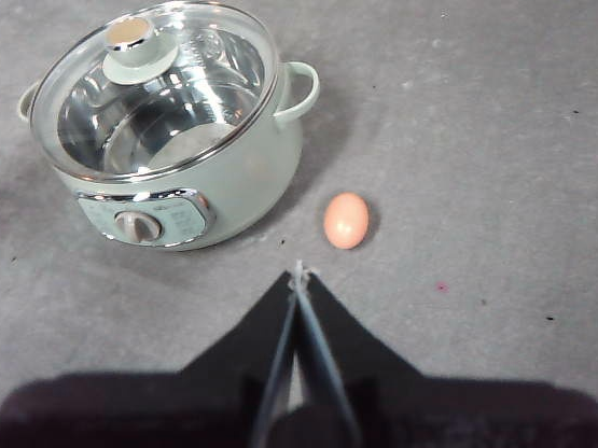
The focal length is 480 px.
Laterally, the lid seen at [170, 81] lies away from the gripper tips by 5 inches left.
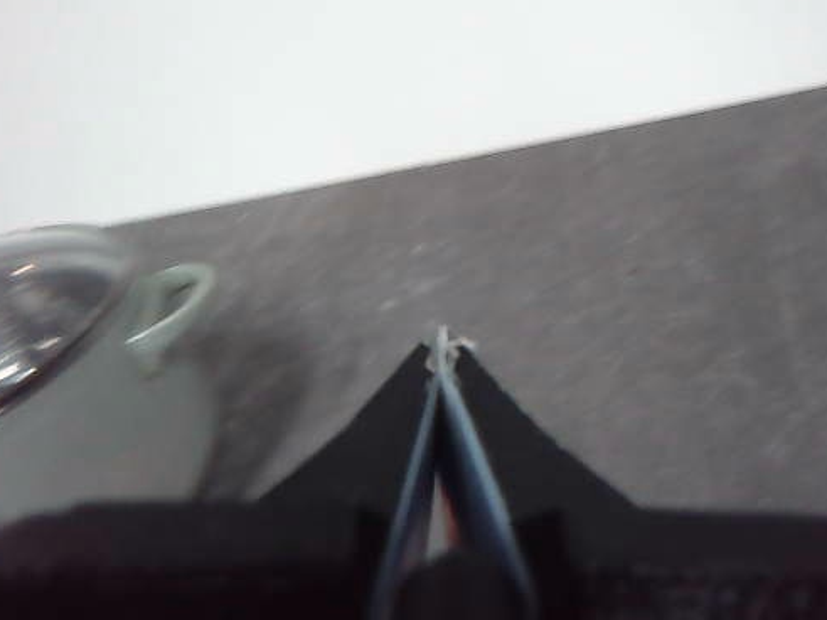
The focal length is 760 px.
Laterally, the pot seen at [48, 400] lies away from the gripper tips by 7 inches left.
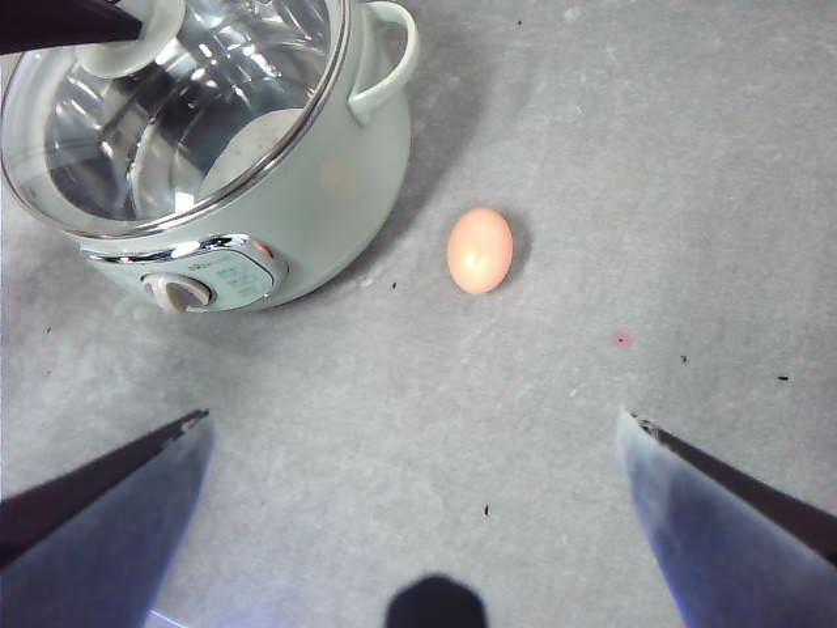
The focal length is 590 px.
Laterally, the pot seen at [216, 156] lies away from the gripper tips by 6 inches left.
